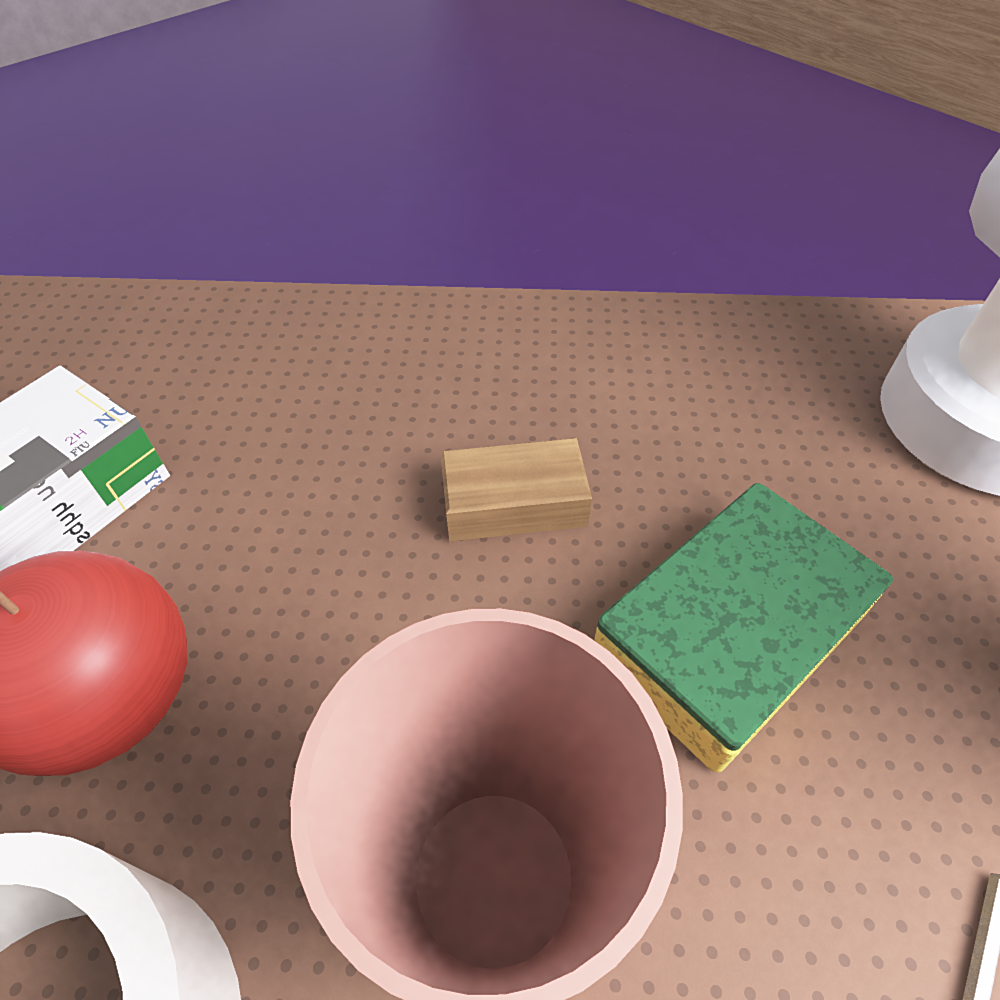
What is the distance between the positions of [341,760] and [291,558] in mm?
145

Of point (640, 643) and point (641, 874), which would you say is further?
point (640, 643)

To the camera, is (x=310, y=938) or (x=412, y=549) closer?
(x=310, y=938)

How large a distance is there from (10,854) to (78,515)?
0.140 meters

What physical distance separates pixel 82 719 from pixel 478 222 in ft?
6.692

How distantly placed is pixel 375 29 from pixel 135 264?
1.648 meters

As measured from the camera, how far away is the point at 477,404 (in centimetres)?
33.7

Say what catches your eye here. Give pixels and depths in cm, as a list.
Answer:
- cup (486, 810): 22.4 cm
- sponge (739, 620): 23.7 cm

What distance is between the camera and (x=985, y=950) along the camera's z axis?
20.0cm

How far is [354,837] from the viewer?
161 mm

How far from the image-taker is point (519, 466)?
286mm

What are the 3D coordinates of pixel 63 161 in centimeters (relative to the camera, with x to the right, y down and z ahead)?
(-137.6, -106.7, 227.7)

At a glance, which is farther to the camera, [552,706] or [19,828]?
[19,828]

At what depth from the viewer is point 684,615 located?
9.38 inches

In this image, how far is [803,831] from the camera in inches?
8.81

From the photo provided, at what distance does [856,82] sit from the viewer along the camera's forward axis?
2.580m

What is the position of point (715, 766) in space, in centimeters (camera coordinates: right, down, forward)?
(6.8, 8.5, 22.9)

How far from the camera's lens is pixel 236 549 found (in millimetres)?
289
